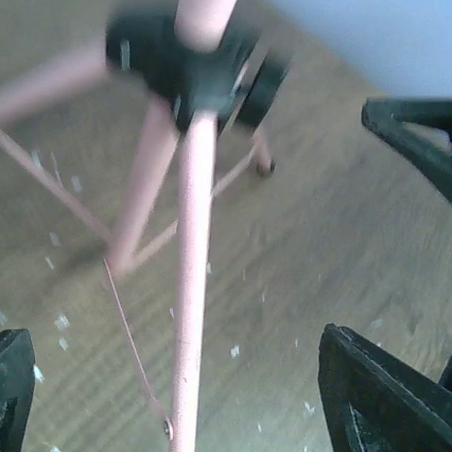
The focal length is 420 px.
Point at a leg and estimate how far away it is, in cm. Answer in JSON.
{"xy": [196, 170], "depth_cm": 16.0}
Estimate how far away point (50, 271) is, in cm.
35.7
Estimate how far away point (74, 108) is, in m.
0.463
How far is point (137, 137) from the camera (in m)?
0.463
